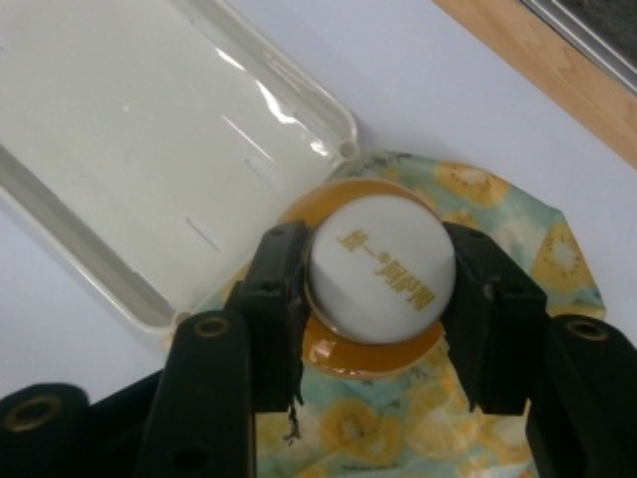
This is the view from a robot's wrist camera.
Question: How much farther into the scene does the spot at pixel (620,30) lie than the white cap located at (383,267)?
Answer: Around 99.2 cm

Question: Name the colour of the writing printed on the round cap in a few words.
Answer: Gold or yellowish-brown

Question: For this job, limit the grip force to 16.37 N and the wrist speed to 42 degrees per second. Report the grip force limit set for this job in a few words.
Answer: 16.37 N

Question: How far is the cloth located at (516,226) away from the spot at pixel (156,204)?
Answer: Around 25.3 cm

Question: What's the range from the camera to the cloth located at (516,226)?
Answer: Around 25.4 cm

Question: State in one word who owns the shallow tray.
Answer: Unknown

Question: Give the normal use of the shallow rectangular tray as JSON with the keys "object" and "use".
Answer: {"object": "tray", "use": "holding or carrying items"}

